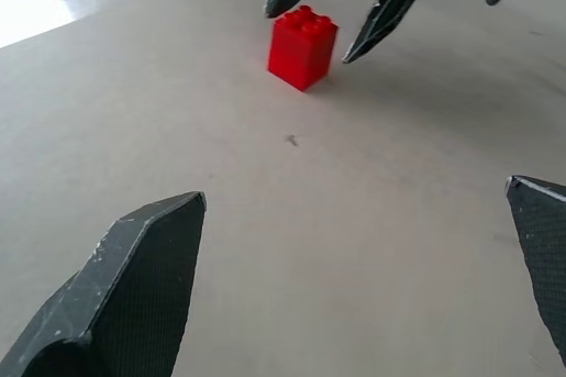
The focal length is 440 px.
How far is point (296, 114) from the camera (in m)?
0.250
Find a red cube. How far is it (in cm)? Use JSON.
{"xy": [301, 47], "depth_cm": 25.4}
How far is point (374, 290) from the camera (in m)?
0.185
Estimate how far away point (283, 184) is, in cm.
21.5
